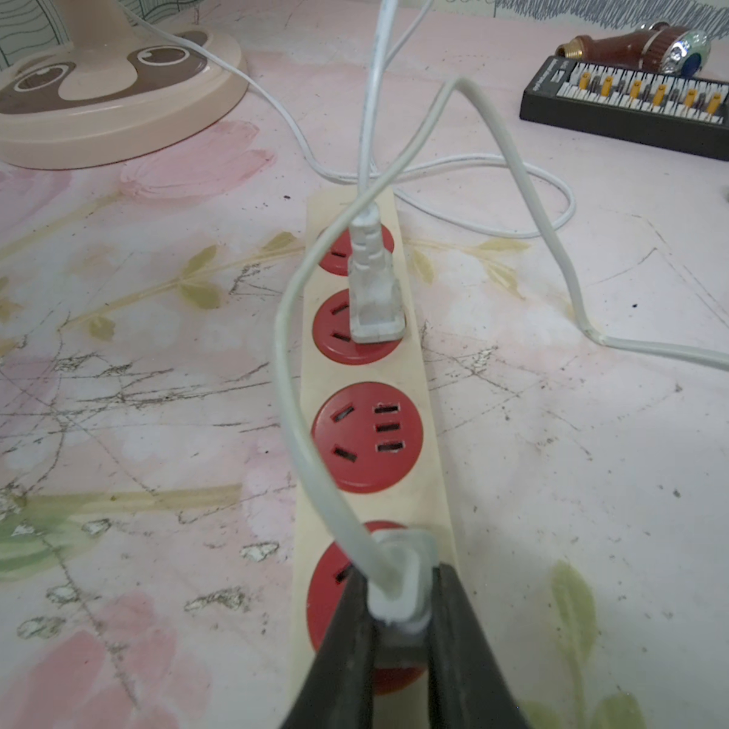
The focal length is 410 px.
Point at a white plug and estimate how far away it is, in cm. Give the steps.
Position in the image: (376, 297)
Opposite edges: (348, 274), (394, 271)
Span in pixels = √((394 − 348)² + (274 − 271)²) = 46 px
Real span ≈ 1.6 cm
Depth = focal length × real span / span in pixels = 410 × 1.6 / 46 = 14.3 cm
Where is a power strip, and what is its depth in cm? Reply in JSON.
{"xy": [409, 502], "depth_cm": 12.1}
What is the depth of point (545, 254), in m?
0.224
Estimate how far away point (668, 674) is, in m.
0.119
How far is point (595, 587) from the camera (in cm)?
13.2
